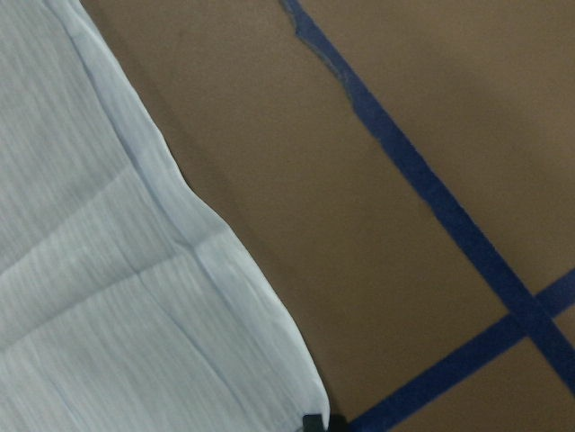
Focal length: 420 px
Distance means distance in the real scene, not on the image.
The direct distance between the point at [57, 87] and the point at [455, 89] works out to 17 cm.
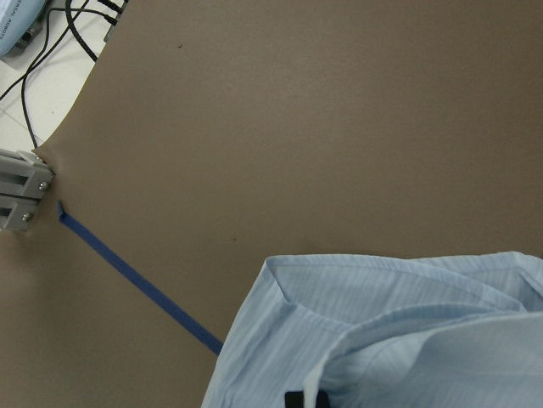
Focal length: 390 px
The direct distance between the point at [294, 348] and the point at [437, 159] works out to 16 cm.
